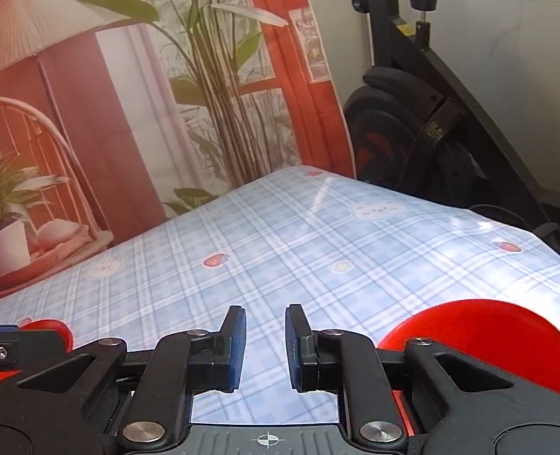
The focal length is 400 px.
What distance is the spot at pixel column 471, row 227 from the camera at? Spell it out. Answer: Three hundred eighty-nine millimetres.
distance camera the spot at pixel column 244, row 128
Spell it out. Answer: Seven hundred forty-two millimetres.
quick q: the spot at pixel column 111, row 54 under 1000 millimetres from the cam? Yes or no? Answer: Yes.
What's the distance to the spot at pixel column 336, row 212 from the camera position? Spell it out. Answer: Four hundred sixty-six millimetres.
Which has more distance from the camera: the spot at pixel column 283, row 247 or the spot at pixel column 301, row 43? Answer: The spot at pixel column 301, row 43.
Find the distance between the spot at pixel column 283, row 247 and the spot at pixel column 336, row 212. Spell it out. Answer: Eighty millimetres.
